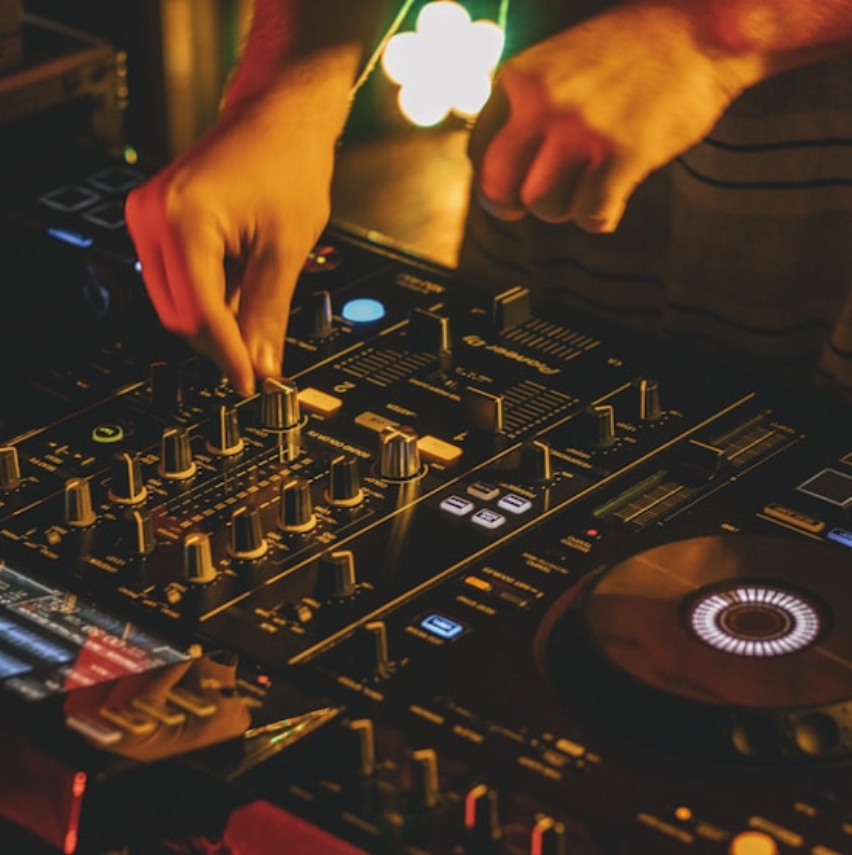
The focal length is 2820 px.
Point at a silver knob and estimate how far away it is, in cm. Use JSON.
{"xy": [399, 453], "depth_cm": 115.6}
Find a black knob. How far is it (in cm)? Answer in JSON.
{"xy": [481, 814], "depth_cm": 95.3}
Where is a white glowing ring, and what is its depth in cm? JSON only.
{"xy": [759, 605], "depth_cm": 103.7}
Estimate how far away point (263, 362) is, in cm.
118.1
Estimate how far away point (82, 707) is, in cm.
101.2
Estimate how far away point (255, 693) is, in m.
1.024
